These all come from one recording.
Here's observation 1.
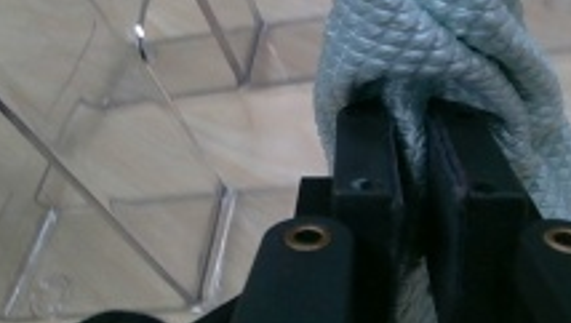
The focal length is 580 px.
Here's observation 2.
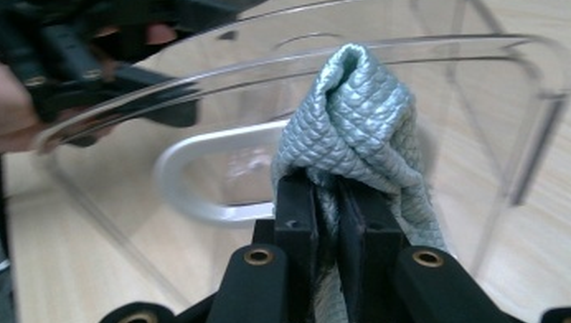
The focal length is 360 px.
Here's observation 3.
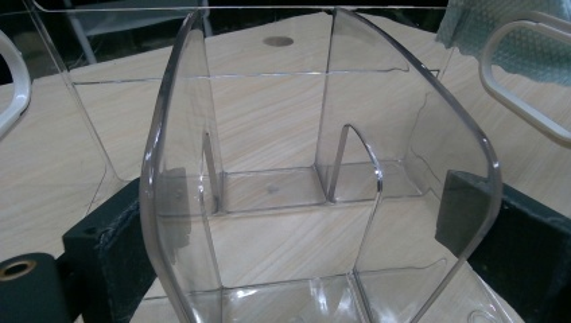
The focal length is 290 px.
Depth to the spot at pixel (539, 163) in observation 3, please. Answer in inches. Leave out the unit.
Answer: 10.2
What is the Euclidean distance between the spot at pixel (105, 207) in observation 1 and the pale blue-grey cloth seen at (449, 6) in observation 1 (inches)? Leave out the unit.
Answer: 7.6
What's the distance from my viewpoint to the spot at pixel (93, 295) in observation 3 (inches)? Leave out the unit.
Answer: 2.4
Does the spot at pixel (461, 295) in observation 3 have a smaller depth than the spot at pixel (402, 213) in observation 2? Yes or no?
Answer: no
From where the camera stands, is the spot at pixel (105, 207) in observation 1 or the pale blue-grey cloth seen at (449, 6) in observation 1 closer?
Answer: pale blue-grey cloth seen at (449, 6) in observation 1
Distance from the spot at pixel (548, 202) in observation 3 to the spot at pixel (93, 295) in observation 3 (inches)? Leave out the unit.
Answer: 11.6
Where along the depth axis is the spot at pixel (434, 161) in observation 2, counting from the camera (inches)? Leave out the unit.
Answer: 9.8
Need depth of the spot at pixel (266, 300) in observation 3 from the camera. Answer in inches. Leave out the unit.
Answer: 6.5
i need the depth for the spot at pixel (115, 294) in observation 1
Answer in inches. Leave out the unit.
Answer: 8.6
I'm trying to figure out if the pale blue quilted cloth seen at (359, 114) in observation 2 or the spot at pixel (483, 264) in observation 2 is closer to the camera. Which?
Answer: pale blue quilted cloth seen at (359, 114) in observation 2
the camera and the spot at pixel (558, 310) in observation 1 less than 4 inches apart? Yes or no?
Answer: yes
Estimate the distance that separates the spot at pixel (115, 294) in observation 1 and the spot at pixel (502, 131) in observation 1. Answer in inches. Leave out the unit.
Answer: 6.6
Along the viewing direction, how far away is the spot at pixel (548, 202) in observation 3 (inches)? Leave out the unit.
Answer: 8.8
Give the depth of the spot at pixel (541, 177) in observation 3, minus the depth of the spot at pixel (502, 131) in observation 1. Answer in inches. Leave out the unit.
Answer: 6.0
